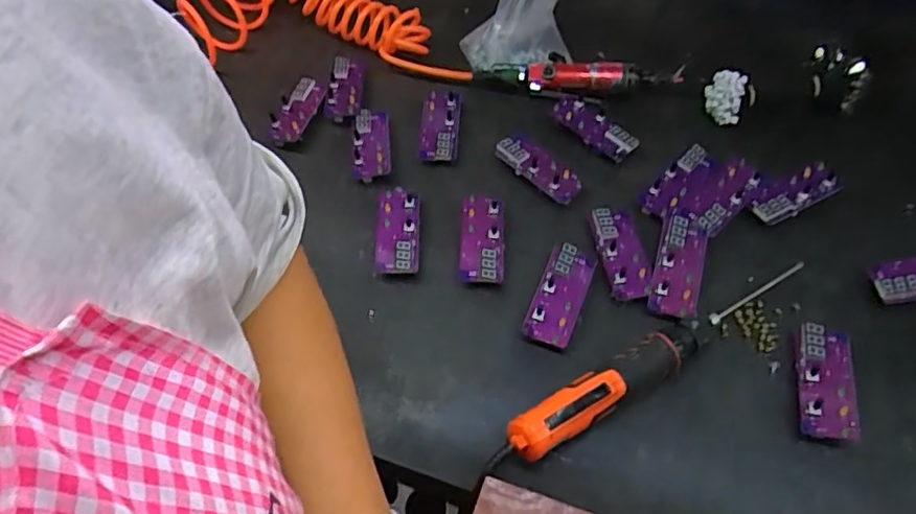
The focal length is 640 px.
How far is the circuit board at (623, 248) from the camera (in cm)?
68.7
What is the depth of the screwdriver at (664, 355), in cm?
61.0
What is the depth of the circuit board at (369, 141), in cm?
79.4
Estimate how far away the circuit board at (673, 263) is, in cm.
67.4
